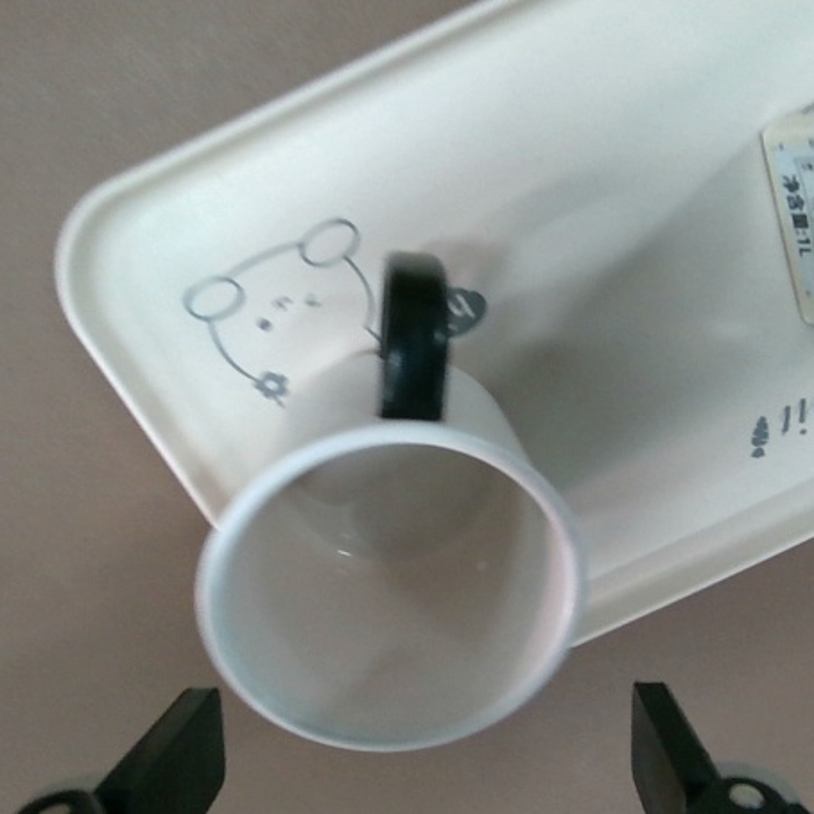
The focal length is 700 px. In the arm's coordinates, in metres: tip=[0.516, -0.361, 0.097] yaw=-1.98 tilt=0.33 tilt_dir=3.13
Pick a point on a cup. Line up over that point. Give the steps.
Cup: at (391, 583)
Going straight down, the gripper lands at: (409, 505)
Gap right in the picture ≈ -0.008 m
Gap up in the picture ≈ -0.023 m
Picture right, in the arm's axes = (cos(yaw), sin(yaw)) = (cos(-1.98), sin(-1.98)) = (-0.398, -0.917)
Picture up, in the arm's axes = (-sin(yaw), cos(yaw)) = (0.917, -0.398)
Move = gap right · picture right + gap up · picture up = -0.008 · (-0.398, -0.917) + (-0.023) · (0.917, -0.398) = (-0.018, 0.016) m
New position = tip + move = (0.516, -0.361) + (-0.018, 0.016) = (0.498, -0.345) m
Distance to move = √((-0.018)² + 0.016²) = 0.024 m
Lined up before the move (within 0.02 m)? 0.024 ≥ 0.02, so no
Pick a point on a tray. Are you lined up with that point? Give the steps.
Tray: at (563, 147)
Going straight down, the gripper lands at: (409, 505)
Gap right in the picture ≈ 0.056 m
Gap up in the picture ≈ 0.120 m
Picture right, in the arm's axes = (cos(yaw), sin(yaw)) = (cos(-1.98), sin(-1.98)) = (-0.398, -0.917)
Picture up, in the arm's axes = (-sin(yaw), cos(yaw)) = (0.917, -0.398)
Move = gap right · picture right + gap up · picture up = 0.056 · (-0.398, -0.917) + 0.120 · (0.917, -0.398) = (0.088, -0.099) m
New position = tip + move = (0.516, -0.361) + (0.088, -0.099) = (0.604, -0.460) m
Distance to move = √(0.088² + (-0.099)²) = 0.132 m
Lined up (within 0.02 m)? 0.132 ≥ 0.02, so no
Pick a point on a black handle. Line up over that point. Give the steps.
Black handle: at (416, 312)
Going straight down, the gripper lands at: (409, 505)
Gap right in the picture ≈ 0.004 m
Gap up in the picture ≈ 0.084 m
Picture right, in the arm's axes = (cos(yaw), sin(yaw)) = (cos(-1.98), sin(-1.98)) = (-0.398, -0.917)
Picture up, in the arm's axes = (-sin(yaw), cos(yaw)) = (0.917, -0.398)
Move = gap right · picture right + gap up · picture up = 0.004 · (-0.398, -0.917) + 0.084 · (0.917, -0.398) = (0.075, -0.037) m
New position = tip + move = (0.516, -0.361) + (0.075, -0.037) = (0.591, -0.398) m
Distance to move = √(0.075² + (-0.037)²) = 0.084 m
Lined up before the move (within 0.02 m)? 0.084 ≥ 0.02, so no
